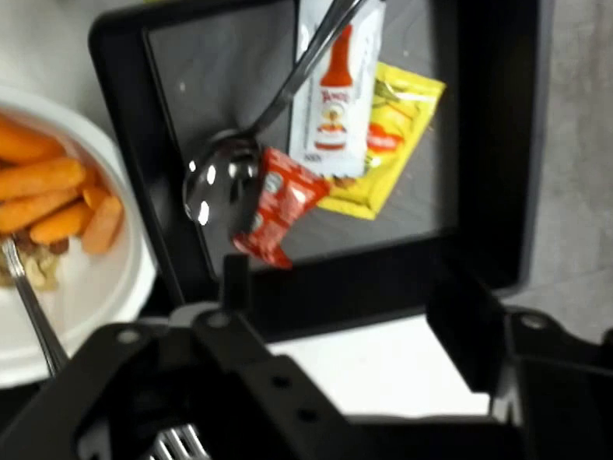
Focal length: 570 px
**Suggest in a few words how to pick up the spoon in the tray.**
Grip it by the handle.

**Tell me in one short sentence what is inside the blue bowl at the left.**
The bowl at the left is white, not blue, and it holds carrots and some other food.

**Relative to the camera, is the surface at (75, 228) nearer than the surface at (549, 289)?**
Yep.

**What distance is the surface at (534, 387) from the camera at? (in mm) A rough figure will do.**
About 100mm.

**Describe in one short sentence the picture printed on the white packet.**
The white packet shows a red sauce bottle with a label.

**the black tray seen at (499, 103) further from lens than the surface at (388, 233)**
Nope.

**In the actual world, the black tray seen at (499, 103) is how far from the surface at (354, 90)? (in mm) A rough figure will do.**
About 62mm.

